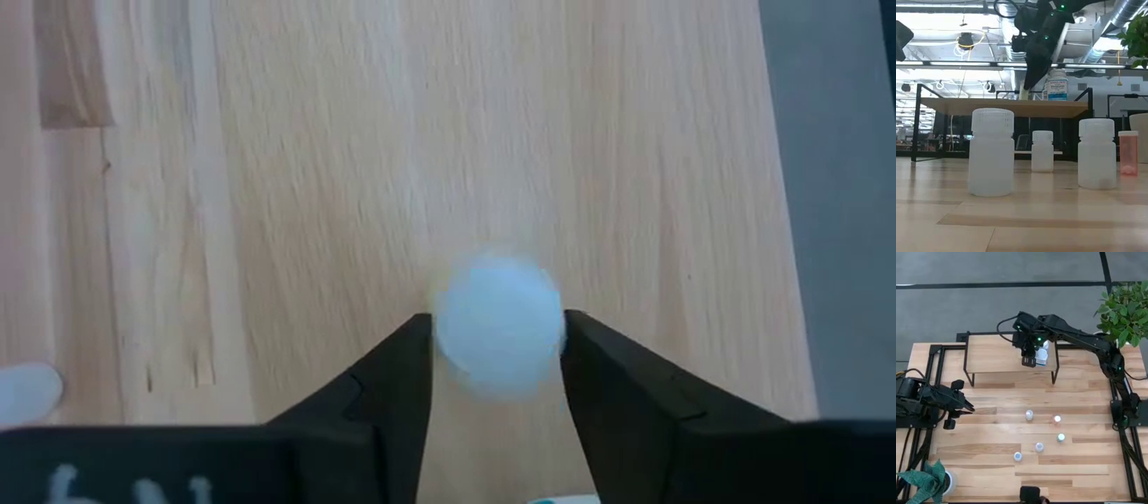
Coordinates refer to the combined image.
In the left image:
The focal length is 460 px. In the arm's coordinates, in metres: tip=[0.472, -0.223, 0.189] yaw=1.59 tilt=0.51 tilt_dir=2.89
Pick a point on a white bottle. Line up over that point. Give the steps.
White bottle: pixel (500, 325)
Where the gripper would land: (496, 332)
Error right in the picture ≈ -0.004 m
Error up in the picture ≈ 0.002 m
Picture right, in the arm's axes = (cos(yaw), sin(yaw)) = (cos(1.59), sin(1.59)) = (-0.019, 1.000)
Picture up, in the arm's axes = (-sin(yaw), cos(yaw)) = (-1.000, -0.019)
Move = error right × picture right + error up × picture up = -0.004 × (-0.019, 1.000) + 0.002 × (-1.000, -0.019) = (-0.002, -0.004) m
Target = tip + move = (0.472, -0.223) + (-0.002, -0.004) = (0.470, -0.227) m
Distance to move = √((-0.002)² + (-0.004)²) = 0.004 m
Lined up already (within 0.02 m)? 0.004 < 0.02, so yes
